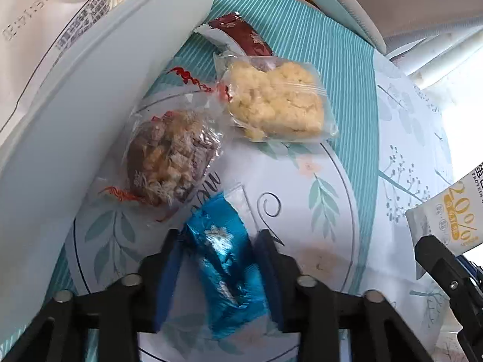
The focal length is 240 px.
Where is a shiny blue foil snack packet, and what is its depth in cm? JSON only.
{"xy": [226, 268], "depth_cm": 10.6}
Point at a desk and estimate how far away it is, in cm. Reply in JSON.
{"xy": [338, 45], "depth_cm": 22.3}
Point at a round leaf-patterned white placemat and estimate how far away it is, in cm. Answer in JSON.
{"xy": [323, 194], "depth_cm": 15.6}
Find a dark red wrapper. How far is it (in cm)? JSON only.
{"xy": [241, 36], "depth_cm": 16.1}
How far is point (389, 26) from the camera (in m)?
0.294
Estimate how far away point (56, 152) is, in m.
0.070
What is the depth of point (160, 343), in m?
0.108
